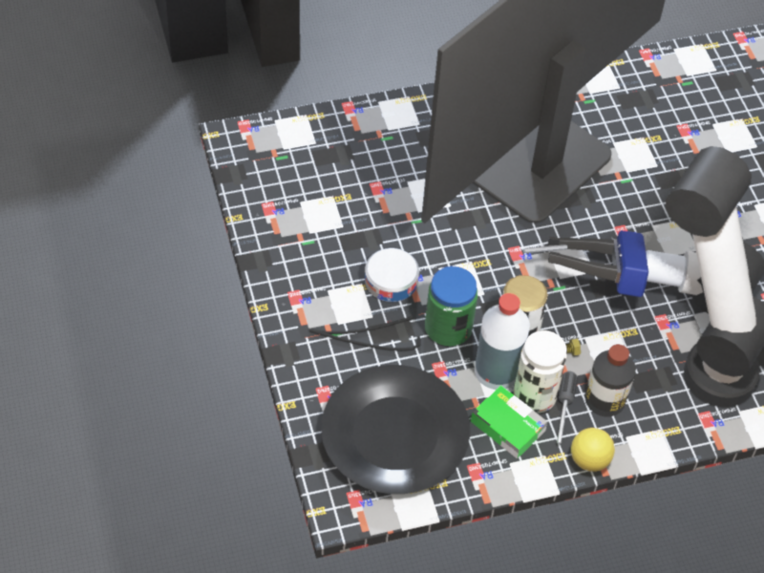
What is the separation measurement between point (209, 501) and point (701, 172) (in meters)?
1.40

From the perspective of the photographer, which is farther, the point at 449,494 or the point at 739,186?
the point at 449,494

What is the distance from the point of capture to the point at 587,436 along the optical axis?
2.30 m

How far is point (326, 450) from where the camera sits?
7.603ft

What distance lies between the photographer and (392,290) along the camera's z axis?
8.113 feet

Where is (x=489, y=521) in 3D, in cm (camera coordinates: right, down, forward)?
(21.3, 46.7, 314.5)

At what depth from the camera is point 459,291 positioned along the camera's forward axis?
2.37 m

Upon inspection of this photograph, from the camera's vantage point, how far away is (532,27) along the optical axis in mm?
2313

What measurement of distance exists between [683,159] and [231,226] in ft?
2.54

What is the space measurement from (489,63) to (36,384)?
143.5 cm

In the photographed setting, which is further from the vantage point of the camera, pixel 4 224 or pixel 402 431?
pixel 4 224

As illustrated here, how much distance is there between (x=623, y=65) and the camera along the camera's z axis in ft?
9.24

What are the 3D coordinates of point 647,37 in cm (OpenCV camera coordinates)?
(66.1, -61.8, 394.2)

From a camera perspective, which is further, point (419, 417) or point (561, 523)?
point (561, 523)

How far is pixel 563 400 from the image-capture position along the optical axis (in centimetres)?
239.3

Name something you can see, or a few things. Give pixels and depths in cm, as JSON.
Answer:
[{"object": "jar", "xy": [541, 371], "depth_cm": 229.5}, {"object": "bottle", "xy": [501, 343], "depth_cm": 230.9}]

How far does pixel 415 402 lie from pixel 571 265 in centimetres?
31.7

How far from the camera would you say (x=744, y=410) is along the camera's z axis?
2410 mm
